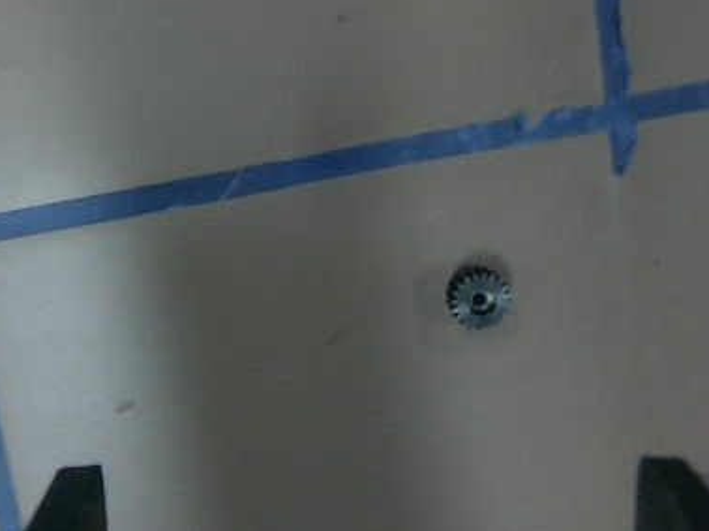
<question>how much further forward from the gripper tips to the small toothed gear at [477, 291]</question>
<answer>6.0 inches</answer>
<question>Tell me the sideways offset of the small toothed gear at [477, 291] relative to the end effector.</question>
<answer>right by 2.0 inches</answer>
